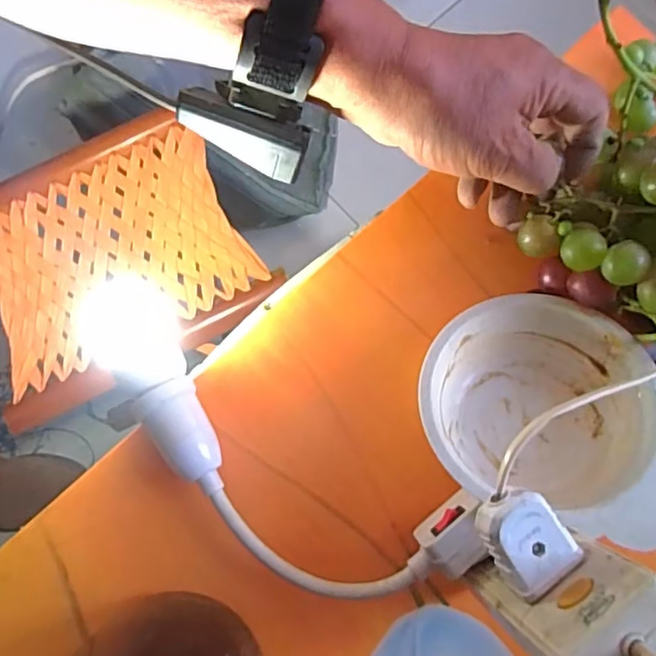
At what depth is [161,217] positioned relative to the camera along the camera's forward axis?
2.102 feet

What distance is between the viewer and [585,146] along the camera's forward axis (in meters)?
0.32

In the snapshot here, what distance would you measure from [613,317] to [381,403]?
0.14 m

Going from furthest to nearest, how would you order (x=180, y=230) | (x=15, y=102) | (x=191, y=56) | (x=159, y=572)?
(x=15, y=102)
(x=180, y=230)
(x=159, y=572)
(x=191, y=56)

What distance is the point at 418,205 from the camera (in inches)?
15.02

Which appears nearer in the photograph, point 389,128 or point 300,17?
point 300,17

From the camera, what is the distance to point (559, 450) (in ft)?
1.11

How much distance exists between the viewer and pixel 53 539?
14.22 inches

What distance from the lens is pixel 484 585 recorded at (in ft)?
0.95

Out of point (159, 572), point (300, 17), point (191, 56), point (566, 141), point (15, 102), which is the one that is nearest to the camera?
point (300, 17)

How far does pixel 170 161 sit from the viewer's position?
64.8 centimetres

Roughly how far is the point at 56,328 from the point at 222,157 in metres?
0.34

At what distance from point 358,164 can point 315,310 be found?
2.288ft

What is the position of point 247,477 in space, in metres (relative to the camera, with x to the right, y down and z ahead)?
(-0.047, 0.088, 0.355)

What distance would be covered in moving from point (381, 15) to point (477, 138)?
0.07 metres

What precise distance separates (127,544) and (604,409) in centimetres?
29.6

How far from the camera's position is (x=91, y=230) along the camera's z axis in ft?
2.10

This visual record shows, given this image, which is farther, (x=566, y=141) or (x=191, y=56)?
(x=566, y=141)

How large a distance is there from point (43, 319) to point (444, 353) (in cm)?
46.9

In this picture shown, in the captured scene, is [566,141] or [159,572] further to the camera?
[159,572]

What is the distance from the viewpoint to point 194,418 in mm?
335

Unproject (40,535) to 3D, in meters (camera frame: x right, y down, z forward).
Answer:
(-0.171, 0.123, 0.361)

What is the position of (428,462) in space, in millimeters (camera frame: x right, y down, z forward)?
(60, 80, 355)
